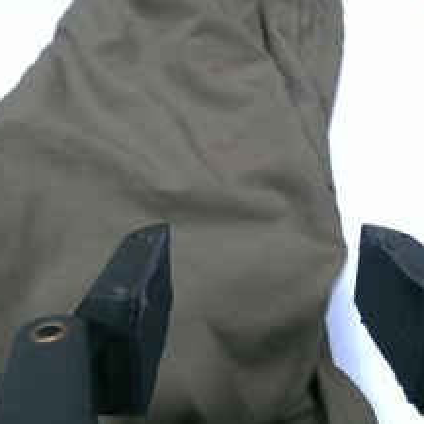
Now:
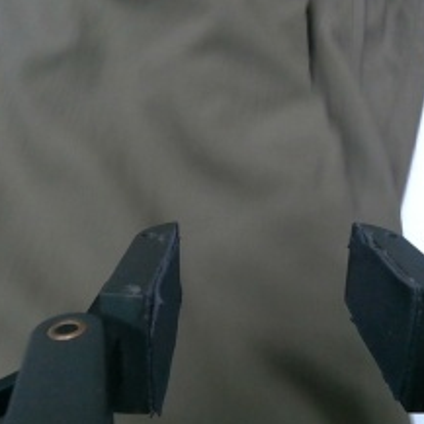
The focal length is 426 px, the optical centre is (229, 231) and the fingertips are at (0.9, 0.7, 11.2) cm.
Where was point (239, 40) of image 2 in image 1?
[218, 27]
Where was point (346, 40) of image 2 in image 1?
[288, 37]
